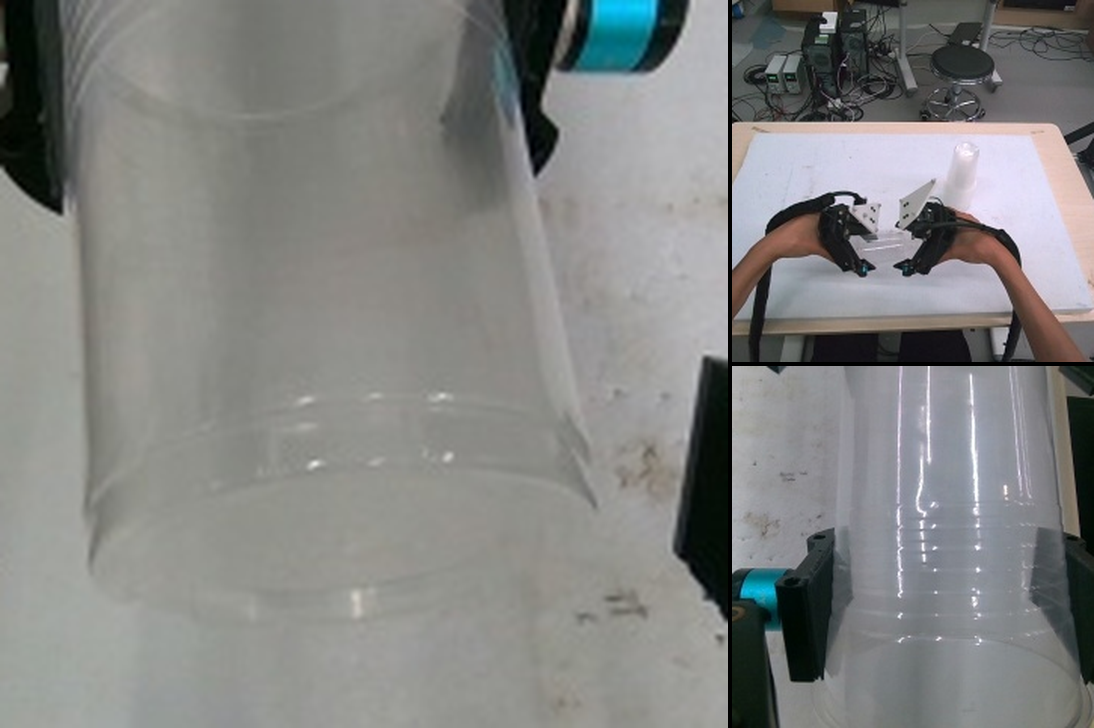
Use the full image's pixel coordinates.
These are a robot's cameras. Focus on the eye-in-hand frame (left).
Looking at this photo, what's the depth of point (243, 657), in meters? around 0.190 m
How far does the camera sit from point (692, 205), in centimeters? around 24.7 cm
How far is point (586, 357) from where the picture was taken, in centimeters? around 22.7 cm
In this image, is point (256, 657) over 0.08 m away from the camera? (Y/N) Y
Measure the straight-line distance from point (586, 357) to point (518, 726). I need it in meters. around 0.085 m
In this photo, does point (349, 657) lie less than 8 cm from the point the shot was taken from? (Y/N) N
